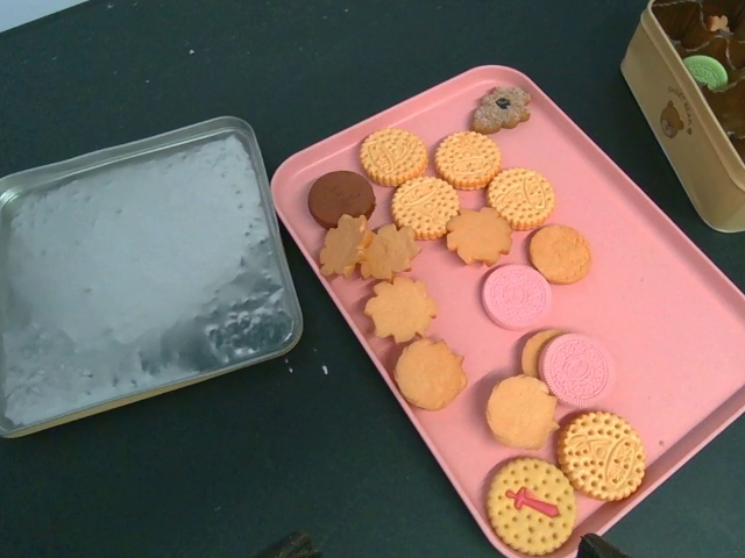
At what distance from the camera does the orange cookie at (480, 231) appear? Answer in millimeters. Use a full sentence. The distance between the lens and the orange cookie at (480, 231) is 333 millimeters.
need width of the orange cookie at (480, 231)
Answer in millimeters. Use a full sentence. To fit around the orange cookie at (480, 231), the fingers should spread 40 millimeters.
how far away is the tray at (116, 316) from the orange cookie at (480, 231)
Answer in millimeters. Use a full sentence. Taking depth into account, the orange cookie at (480, 231) and the tray at (116, 316) are 233 millimeters apart.
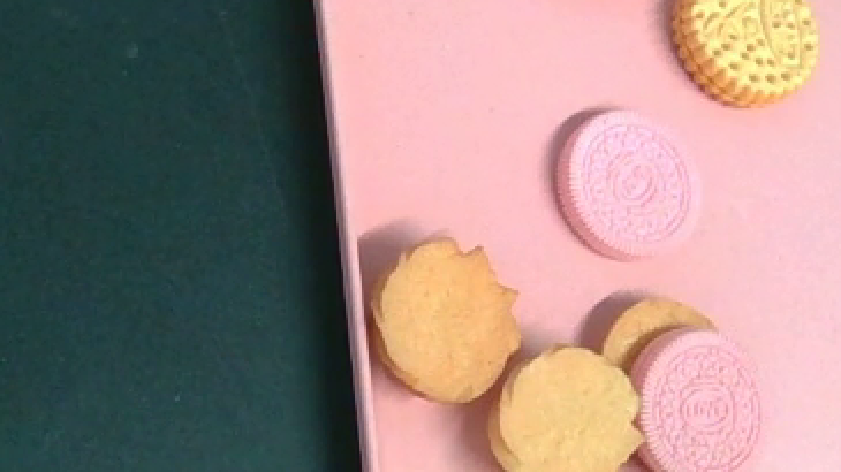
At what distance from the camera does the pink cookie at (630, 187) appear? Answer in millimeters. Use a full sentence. The distance between the lens and the pink cookie at (630, 187) is 285 millimeters.
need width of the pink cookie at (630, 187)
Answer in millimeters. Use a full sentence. To fit around the pink cookie at (630, 187), the fingers should spread 44 millimeters.
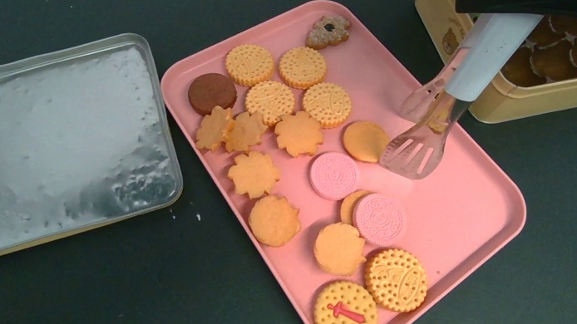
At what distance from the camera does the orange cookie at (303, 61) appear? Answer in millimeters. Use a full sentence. The distance between the lens and the orange cookie at (303, 61) is 359 millimeters.
